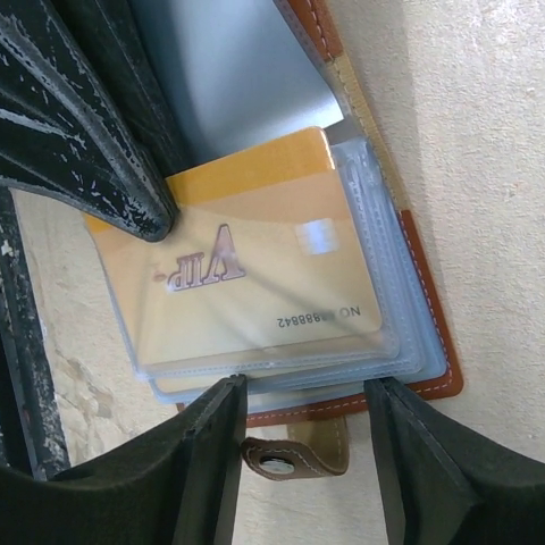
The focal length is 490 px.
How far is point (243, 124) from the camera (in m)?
0.13
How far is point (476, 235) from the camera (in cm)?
13.9
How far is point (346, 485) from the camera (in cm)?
16.9
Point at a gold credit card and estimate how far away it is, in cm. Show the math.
Position in the image: (249, 292)
Opposite edges: (202, 166), (269, 360)
Apparent size = sqrt((269 - 202)^2 + (360 - 166)^2) = 205 px
Actual size ≈ 5.8 cm
Distance from the camera = focal length * actual size / apparent size = 490 * 5.8 / 205 = 13.9 cm
